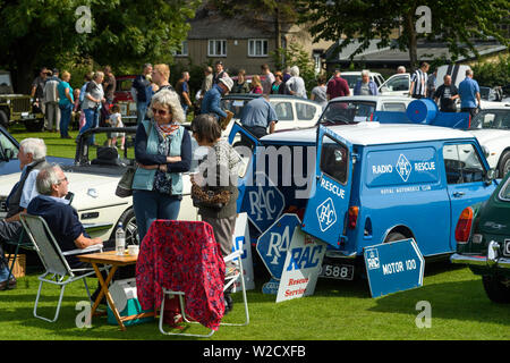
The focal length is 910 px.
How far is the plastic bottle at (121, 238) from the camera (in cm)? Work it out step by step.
Endpoints: (120, 222), (120, 255)
True size ≈ 28.9 cm
Size in the image = 255 - 222 = 33 px
Depth = focal length · true size / size in the image = 910 · 28.9 / 33 = 796.9 cm
